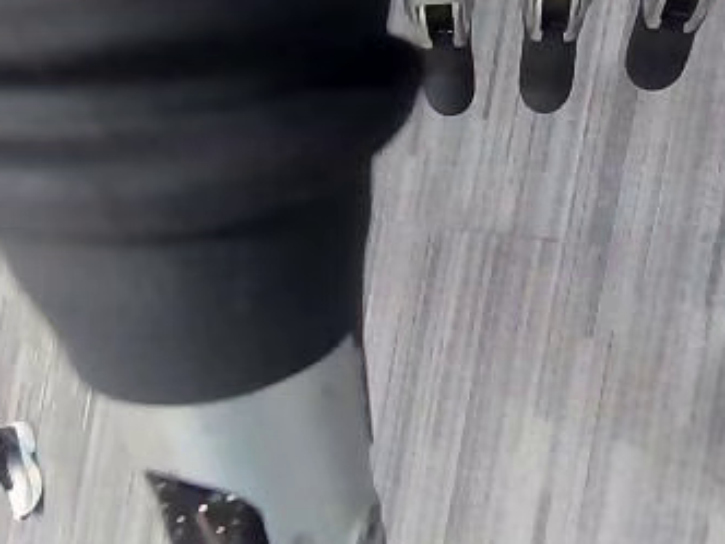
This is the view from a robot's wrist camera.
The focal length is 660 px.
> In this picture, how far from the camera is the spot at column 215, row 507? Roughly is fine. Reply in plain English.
The spot at column 215, row 507 is at a depth of 7 centimetres.
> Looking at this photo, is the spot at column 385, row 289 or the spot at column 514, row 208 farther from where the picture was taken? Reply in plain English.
Of the spot at column 385, row 289 and the spot at column 514, row 208, the one with the larger depth is the spot at column 385, row 289.
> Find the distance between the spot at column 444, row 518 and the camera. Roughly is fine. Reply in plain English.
The depth of the spot at column 444, row 518 is 80 centimetres.
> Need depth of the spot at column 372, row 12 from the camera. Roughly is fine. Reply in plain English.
The spot at column 372, row 12 is at a depth of 5 centimetres.
